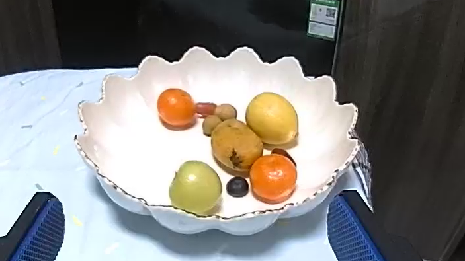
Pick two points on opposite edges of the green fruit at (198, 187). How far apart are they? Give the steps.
Actual size ~ 4.3 cm
Endpoints: (173, 179), (220, 195)
Size in pixels = sqrt((220 - 173)**2 + (195 - 179)**2) = 50 px
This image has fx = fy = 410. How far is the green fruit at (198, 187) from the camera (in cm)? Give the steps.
Depth = focal length * actual size / size in pixels = 410 * 4.3 / 50 = 35.3 cm
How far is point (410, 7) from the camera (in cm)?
51.4
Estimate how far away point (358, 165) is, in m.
0.411
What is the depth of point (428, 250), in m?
0.691
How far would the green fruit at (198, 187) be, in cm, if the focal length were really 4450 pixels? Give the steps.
Depth = focal length * actual size / size in pixels = 4450 * 4.3 / 50 = 382.7 cm
